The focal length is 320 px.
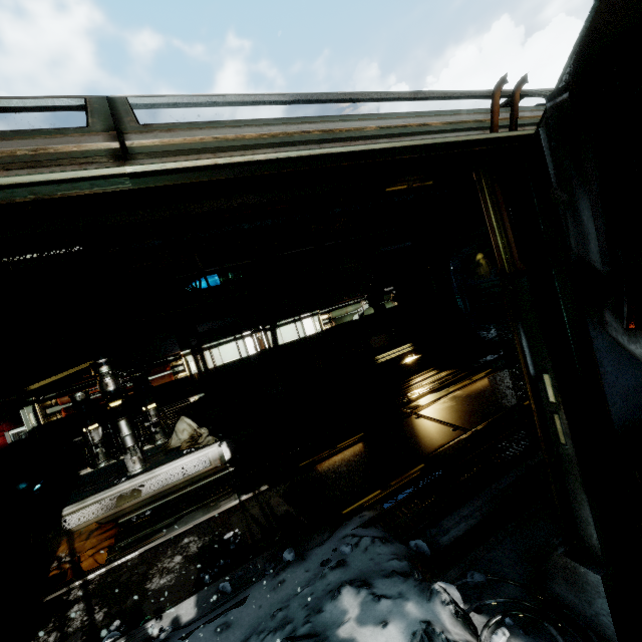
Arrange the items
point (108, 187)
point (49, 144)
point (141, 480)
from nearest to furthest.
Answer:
point (108, 187), point (49, 144), point (141, 480)

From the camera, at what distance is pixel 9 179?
78 centimetres

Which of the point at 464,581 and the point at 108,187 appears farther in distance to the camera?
the point at 464,581

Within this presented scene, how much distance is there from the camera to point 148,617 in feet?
11.2

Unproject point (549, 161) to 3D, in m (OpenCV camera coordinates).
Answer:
(1.04, -0.73, 1.47)

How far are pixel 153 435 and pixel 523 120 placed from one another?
761 centimetres

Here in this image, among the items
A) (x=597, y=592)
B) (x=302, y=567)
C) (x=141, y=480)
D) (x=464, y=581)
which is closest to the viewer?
(x=597, y=592)

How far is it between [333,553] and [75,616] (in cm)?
314

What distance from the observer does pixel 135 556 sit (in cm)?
453

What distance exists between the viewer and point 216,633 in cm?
292

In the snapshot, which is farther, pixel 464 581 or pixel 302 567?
pixel 302 567

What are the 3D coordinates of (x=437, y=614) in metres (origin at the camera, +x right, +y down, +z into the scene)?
(0.72, 1.81, 1.98)

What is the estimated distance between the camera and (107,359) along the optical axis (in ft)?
21.2

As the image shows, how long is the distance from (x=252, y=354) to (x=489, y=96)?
7662 millimetres

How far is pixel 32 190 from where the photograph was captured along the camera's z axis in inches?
32.9

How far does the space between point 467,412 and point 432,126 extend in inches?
211

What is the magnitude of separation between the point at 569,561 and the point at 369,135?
2551 mm

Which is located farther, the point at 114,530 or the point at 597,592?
the point at 114,530

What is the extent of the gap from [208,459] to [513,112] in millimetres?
7174

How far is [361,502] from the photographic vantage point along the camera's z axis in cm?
417

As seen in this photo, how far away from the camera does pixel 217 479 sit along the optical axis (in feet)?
20.2

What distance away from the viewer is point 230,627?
2.93 metres

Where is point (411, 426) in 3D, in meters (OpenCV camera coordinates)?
(1.68, 1.96, 5.94)
